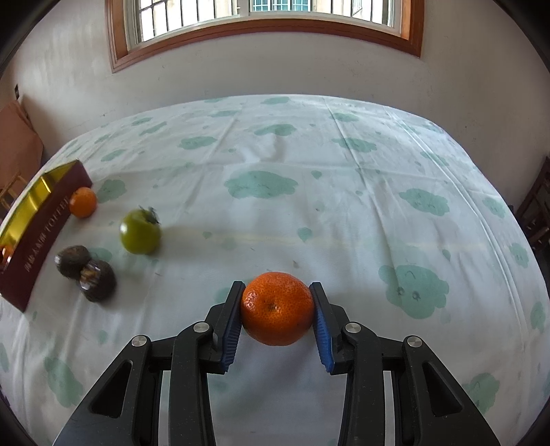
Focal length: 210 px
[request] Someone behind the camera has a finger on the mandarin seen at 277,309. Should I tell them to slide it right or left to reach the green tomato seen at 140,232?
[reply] Left
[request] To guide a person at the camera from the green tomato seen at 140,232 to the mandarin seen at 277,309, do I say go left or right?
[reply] Right
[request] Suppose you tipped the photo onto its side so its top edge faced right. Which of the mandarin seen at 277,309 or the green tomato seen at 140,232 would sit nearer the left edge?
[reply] The mandarin
